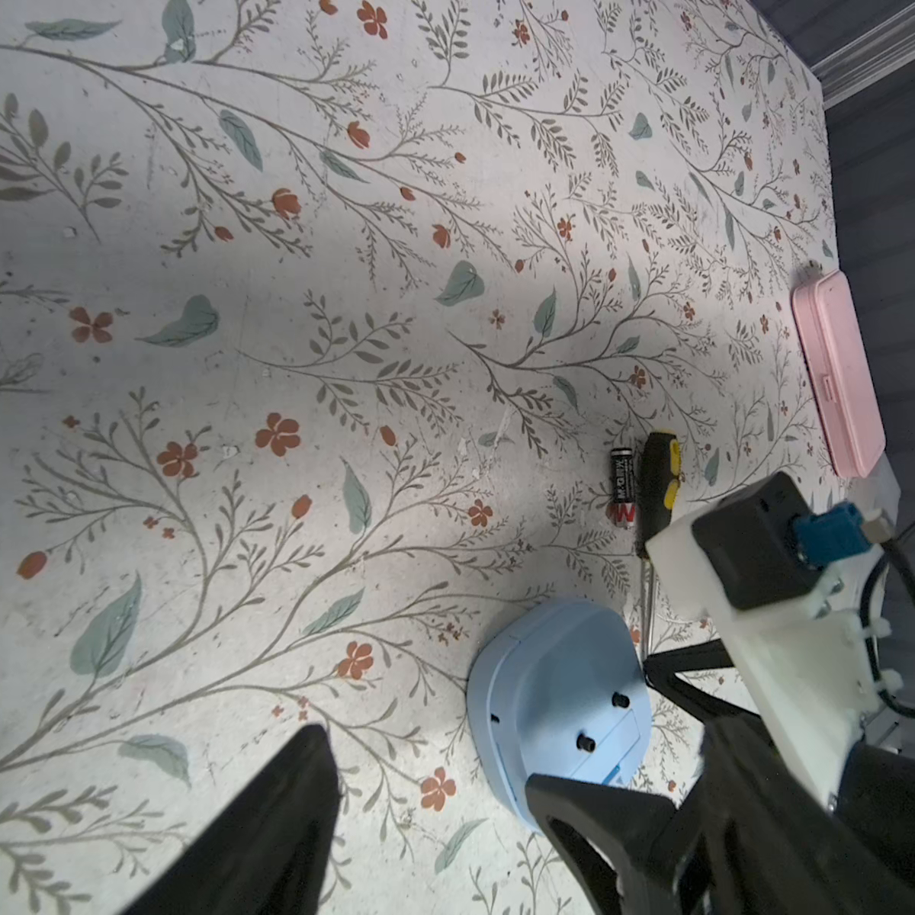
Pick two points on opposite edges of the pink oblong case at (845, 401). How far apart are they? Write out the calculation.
Actual size ≈ 19.4 cm
Edges: (816, 279), (863, 476)
Size in pixels = √((863 - 816)² + (476 - 279)²) = 203 px
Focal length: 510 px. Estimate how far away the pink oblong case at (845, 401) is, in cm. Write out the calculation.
Distance = focal length × actual size / size in pixels = 510 × 19.4 / 203 = 48.7 cm
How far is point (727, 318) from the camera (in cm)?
43.8
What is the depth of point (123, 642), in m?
0.17
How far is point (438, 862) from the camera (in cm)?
23.2
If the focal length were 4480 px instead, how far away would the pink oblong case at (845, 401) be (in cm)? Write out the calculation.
Distance = focal length × actual size / size in pixels = 4480 × 19.4 / 203 = 428.1 cm
